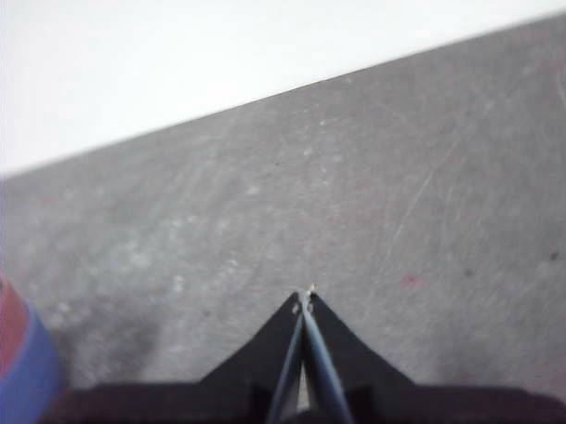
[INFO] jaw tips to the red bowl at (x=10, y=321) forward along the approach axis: 0.09 m.
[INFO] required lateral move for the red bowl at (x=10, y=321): Left.
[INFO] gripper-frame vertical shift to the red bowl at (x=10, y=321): Down 0.07 m.
